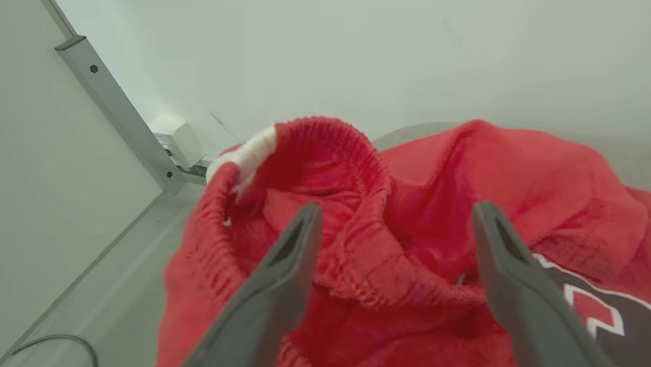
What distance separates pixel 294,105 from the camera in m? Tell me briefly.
About 0.604 m from the camera.
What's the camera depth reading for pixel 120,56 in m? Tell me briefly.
Depth: 0.744 m.
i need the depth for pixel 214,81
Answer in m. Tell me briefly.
0.660 m.
